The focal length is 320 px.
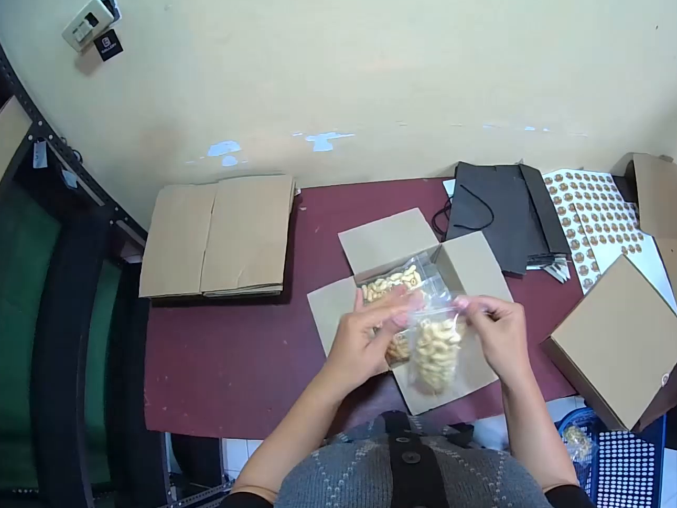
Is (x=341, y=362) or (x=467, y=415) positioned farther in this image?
(x=467, y=415)

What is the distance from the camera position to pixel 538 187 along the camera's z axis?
759mm

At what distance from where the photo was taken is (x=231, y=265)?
67.2cm

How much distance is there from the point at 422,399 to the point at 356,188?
58.4cm

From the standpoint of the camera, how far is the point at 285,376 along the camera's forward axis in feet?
2.20

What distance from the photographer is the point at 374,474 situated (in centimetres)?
24.6

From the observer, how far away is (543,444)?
292 millimetres

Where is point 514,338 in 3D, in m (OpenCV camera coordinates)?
(0.198, 0.097, 0.318)

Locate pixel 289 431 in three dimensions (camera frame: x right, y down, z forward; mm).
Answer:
(-69, 215, 351)

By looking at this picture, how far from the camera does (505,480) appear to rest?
0.711 ft

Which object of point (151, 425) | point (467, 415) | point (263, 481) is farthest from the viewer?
point (151, 425)

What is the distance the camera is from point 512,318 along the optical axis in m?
0.32

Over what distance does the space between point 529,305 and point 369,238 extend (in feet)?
1.38

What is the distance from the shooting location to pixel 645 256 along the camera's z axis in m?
0.64

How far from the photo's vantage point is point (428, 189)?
85.7 cm

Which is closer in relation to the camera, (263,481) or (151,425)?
(263,481)

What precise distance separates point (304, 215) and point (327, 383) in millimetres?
571

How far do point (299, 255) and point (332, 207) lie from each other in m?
0.16

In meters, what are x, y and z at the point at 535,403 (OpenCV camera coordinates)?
(0.233, 0.184, 0.305)

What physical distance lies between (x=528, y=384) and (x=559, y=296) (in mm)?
488

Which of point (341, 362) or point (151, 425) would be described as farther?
point (151, 425)

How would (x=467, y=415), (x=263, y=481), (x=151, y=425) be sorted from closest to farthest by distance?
(x=263, y=481) < (x=467, y=415) < (x=151, y=425)

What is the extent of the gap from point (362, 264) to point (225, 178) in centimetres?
43.9
